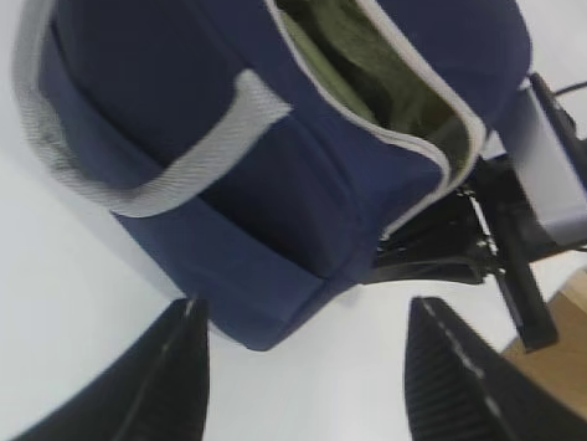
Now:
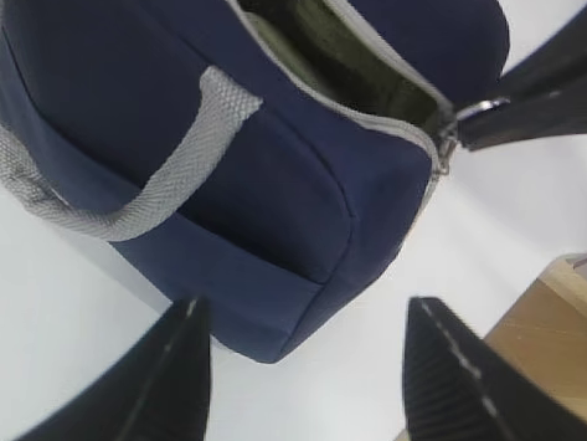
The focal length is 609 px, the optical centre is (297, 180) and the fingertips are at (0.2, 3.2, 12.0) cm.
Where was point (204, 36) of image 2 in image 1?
[244, 40]
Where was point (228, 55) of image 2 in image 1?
[265, 60]
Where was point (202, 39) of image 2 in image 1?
[243, 42]
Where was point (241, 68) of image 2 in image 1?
[275, 74]
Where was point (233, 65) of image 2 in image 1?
[268, 70]
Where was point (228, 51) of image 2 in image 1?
[265, 56]
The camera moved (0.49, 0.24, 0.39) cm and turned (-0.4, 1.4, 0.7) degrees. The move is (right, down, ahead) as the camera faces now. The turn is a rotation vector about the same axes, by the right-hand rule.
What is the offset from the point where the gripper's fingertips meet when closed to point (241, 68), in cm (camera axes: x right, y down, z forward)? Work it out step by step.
Match in image 1: (275, 74)
Lens distortion: small
Without the rotation = (275, 74) rotated by (0.4, -1.4, -0.7) degrees = (259, 70)
Disparity in x = 259 - 241 = 18 px
Pixels from centre = 259 - 297 = -38 px
Depth = (focal length * move right - pixels from centre * move ahead) / disparity = (609 * 0.49 - (-38) * 0.39) / 18 = (298.41 - (-14.82)) / 18 = 313.23 / 18 = 17.4 cm
Right of the camera = (x - centre x) * depth / focal length = (241 - 297) * 17.4 / 609 = -1.6 cm
Down from the camera = (y - centre y) * depth / focal length = (68 - 180) * 17.4 / 609 = -3.2 cm
From the fingertips = (right, down, depth) - fingertips = (-1.6, -3.2, 17.4) - (0.2, 3.2, 12.0) = (-1.8, -6.4, 5.4) cm
Between the fingers? no
